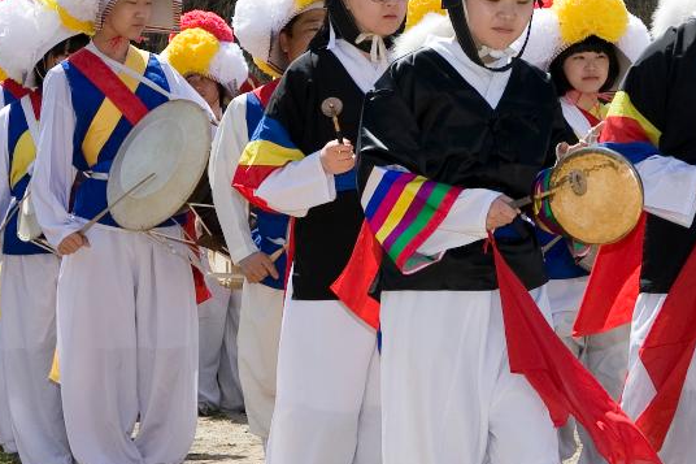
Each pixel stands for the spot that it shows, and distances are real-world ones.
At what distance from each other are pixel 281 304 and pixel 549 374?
1777 mm

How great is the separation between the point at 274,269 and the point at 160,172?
0.71 meters

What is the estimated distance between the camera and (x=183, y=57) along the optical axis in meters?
8.39

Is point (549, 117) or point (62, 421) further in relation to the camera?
point (62, 421)

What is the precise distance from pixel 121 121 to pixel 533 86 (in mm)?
2351

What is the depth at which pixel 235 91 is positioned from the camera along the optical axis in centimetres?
855

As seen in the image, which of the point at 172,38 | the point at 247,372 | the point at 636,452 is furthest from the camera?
the point at 172,38

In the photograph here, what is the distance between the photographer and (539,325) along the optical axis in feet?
15.5

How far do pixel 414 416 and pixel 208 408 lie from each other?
17.2 ft

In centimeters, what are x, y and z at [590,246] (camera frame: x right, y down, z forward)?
(69, 4, 527)

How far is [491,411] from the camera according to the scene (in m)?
4.73

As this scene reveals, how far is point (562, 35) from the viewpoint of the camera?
6.91m

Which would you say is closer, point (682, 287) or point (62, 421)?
point (682, 287)

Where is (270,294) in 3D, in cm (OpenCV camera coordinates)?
(-26, 21, 629)

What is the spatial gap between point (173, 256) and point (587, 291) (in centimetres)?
191

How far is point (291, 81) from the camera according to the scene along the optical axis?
18.1 feet

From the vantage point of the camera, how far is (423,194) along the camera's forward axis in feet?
15.4

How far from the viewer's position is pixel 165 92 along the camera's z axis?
22.4 ft

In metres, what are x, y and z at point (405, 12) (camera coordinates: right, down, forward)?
(0.18, -0.67, 5.60)

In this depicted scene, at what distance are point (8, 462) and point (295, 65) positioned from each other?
10.5 feet

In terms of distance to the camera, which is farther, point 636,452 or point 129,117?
point 129,117

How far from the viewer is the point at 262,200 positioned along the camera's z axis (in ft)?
17.5

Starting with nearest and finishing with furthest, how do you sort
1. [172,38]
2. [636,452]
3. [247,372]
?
[636,452] < [247,372] < [172,38]
